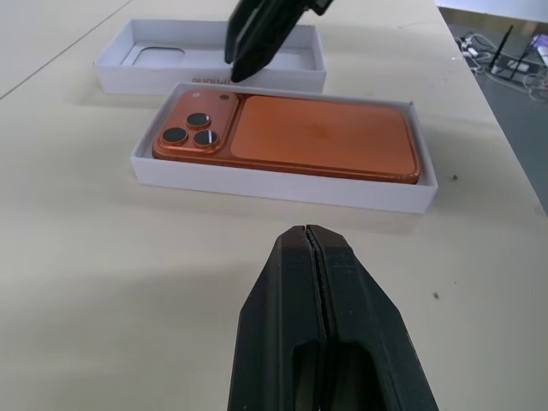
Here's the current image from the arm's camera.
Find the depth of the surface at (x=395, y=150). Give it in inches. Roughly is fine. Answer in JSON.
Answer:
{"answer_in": 8}
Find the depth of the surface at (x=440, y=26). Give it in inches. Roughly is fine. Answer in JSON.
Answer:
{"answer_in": 16}
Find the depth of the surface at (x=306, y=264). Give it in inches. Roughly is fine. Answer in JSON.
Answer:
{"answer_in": 3}
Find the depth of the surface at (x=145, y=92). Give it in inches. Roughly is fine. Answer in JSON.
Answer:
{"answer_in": 10}
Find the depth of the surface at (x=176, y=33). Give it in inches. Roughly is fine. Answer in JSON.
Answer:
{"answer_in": 12}
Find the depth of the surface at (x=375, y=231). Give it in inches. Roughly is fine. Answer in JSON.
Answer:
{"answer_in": 7}
